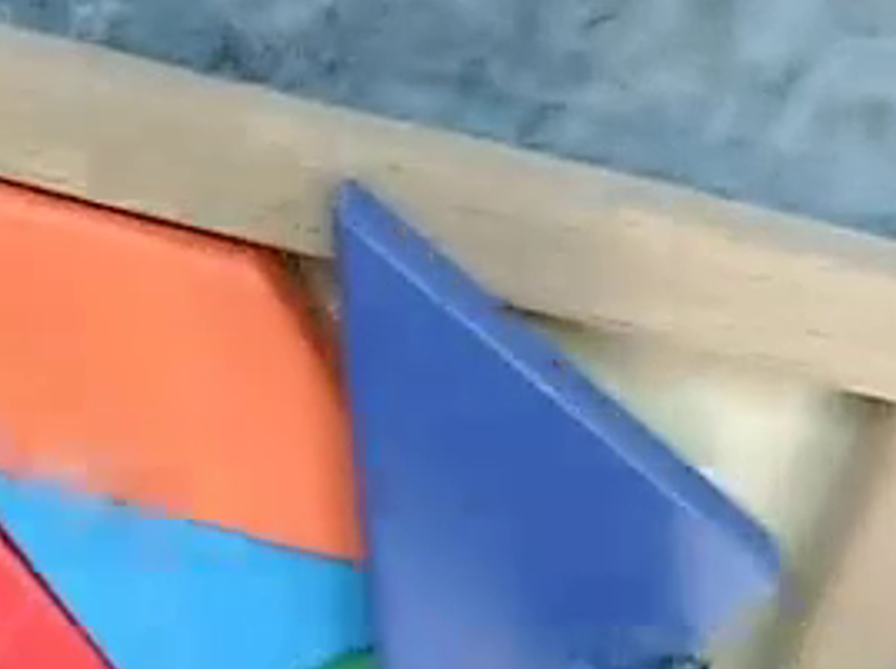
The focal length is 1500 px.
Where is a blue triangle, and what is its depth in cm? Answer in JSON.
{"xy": [557, 554], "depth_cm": 12.4}
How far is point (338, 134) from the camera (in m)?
0.116
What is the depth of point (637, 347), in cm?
12.7
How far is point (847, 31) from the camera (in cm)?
11.6
